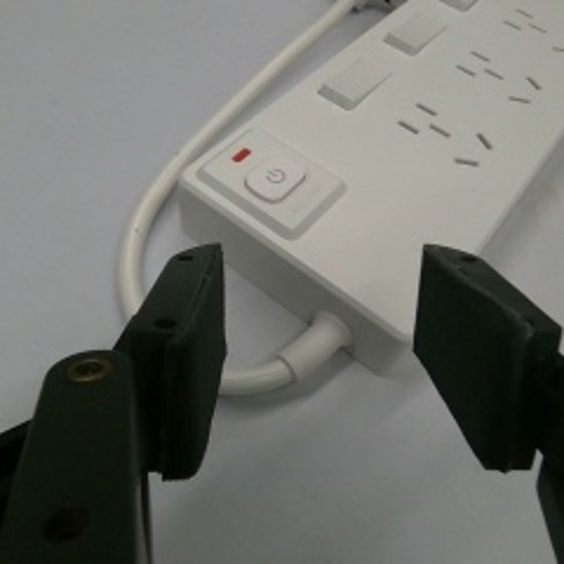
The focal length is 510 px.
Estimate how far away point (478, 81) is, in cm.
19.1
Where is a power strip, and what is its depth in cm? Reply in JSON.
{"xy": [386, 158], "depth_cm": 16.6}
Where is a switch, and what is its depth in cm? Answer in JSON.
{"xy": [276, 175], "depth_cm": 15.5}
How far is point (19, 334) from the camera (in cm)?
15.0
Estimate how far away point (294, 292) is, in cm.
15.2
